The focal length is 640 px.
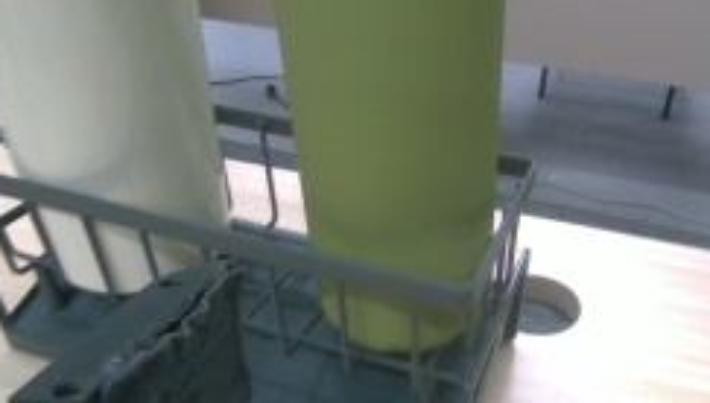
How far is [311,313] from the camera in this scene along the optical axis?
292 mm

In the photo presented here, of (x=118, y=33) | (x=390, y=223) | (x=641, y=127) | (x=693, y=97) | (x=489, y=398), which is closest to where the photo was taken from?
(x=390, y=223)

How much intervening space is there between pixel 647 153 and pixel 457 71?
1.818 m

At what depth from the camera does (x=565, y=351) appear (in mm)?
299

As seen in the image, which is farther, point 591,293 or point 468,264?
point 591,293

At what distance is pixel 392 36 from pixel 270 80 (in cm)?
216.3

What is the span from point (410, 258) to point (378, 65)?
0.219 feet

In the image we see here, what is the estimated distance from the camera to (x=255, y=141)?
1902 mm

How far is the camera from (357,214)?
0.207 m

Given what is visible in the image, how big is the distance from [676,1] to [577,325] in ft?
4.018

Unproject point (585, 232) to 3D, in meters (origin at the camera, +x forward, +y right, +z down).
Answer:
(0.384, 0.146, 0.019)

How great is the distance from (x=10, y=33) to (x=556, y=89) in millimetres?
2180

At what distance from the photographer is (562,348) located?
0.301m

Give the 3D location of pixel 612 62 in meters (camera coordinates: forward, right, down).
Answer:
(1.414, 0.592, -0.321)

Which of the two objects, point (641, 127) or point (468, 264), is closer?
point (468, 264)

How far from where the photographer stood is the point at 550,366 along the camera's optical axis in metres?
0.292

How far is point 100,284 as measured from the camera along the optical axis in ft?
0.922

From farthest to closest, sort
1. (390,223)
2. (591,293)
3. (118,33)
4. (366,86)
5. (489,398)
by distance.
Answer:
(591,293) → (489,398) → (118,33) → (390,223) → (366,86)

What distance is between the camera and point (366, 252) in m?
0.215

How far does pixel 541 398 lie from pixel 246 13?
63.94 inches

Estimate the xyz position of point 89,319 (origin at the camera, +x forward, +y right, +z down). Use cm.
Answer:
(31.7, -12.3, 5.7)

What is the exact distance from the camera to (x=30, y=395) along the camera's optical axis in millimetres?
65

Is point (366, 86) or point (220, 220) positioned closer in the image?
point (366, 86)
